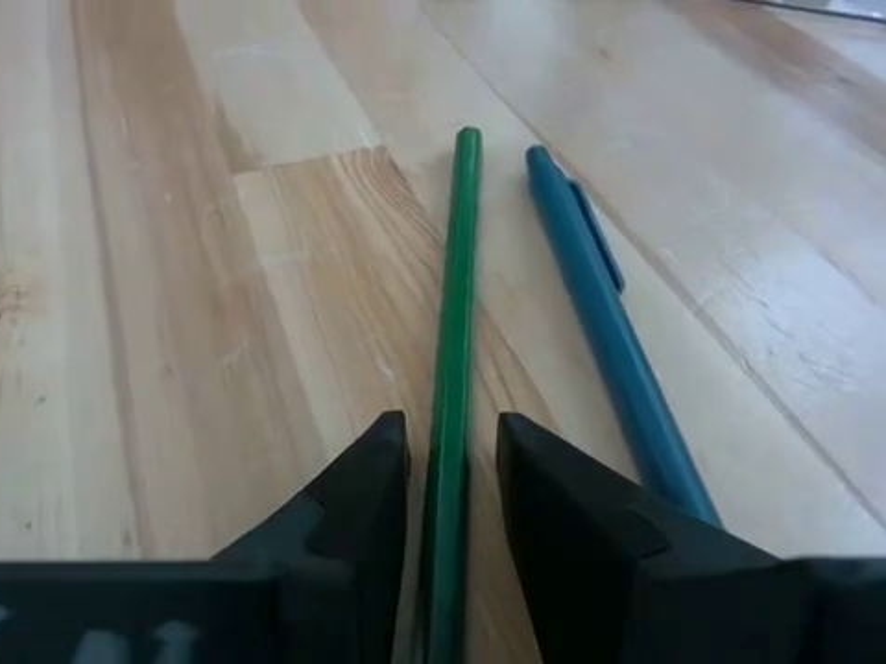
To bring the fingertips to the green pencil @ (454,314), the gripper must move 0 millimeters right, 25 millimeters up and 1 millimeter back.
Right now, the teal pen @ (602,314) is 35 millimeters from the gripper tips.
